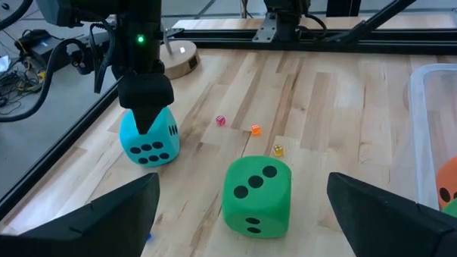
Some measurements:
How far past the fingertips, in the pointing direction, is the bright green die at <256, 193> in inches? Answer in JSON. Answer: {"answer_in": 5.6}
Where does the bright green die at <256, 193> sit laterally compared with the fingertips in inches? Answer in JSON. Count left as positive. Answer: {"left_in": -1.1}
